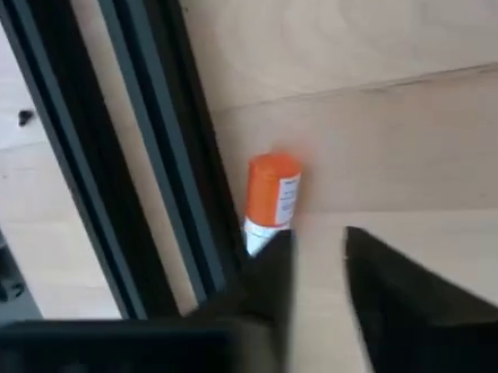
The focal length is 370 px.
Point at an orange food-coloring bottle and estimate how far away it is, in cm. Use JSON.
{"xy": [274, 167], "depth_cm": 13.8}
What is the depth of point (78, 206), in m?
0.17
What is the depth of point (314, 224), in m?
0.15
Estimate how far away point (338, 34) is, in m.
0.12
